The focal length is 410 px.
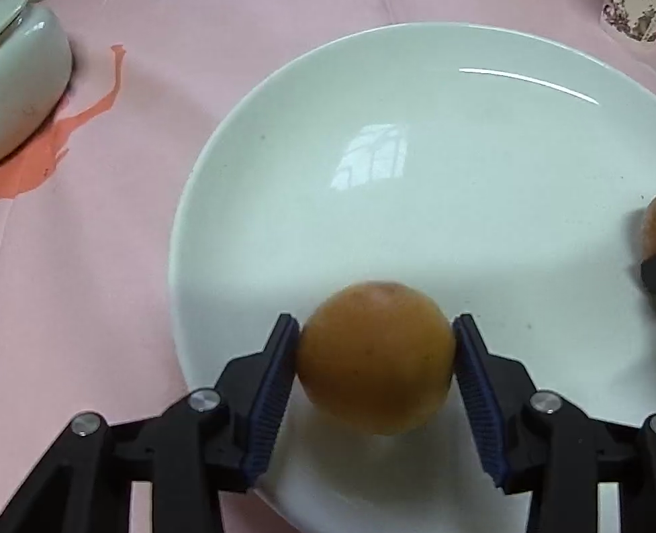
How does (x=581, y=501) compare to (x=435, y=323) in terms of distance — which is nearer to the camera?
(x=581, y=501)

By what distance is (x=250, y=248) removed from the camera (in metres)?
0.16

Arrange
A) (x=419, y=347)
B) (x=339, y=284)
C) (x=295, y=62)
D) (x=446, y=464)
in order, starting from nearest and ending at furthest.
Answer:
1. (x=419, y=347)
2. (x=446, y=464)
3. (x=339, y=284)
4. (x=295, y=62)

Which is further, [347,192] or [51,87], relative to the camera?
[51,87]

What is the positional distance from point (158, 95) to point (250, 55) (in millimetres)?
62

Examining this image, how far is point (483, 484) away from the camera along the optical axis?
11.6cm

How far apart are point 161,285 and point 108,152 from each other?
0.316 ft

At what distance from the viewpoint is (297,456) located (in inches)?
4.54

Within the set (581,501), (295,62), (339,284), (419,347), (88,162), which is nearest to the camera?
(581,501)

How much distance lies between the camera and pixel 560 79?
0.603 feet

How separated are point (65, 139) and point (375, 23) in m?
0.21

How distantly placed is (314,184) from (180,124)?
0.09m

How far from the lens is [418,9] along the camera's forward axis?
241 millimetres

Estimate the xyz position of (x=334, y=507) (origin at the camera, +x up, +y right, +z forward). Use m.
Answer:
(-0.068, 0.000, 0.102)

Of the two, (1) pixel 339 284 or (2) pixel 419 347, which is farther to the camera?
(1) pixel 339 284

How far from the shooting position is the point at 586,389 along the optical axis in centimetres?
12.8

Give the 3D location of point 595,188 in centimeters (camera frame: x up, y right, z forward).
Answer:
(3.5, 13.0, 16.8)

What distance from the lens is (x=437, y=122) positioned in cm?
18.9

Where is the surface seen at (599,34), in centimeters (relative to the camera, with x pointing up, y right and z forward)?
(17.6, 20.8, 23.1)

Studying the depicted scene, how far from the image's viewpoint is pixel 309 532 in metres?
0.09

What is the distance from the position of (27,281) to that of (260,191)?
132 millimetres

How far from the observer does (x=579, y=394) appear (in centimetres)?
12.8

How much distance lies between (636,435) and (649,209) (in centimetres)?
11.6
